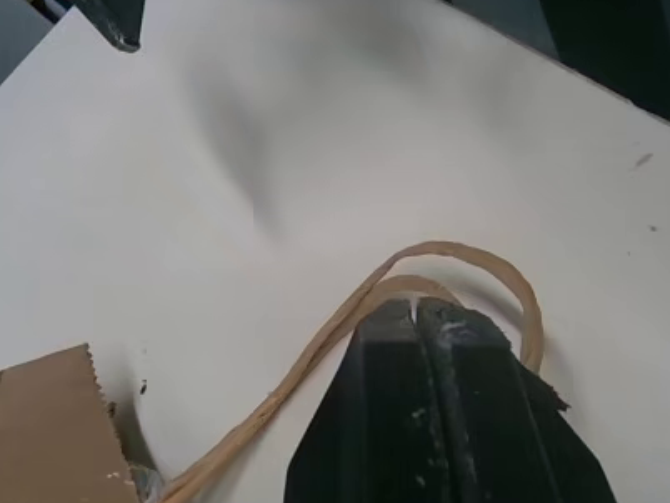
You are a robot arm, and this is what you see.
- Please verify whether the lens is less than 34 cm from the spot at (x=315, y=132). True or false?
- true
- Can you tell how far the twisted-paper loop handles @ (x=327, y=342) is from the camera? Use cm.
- approximately 16.2 cm
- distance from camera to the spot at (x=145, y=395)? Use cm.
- approximately 20.1 cm
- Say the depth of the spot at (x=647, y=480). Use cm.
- approximately 10.8 cm
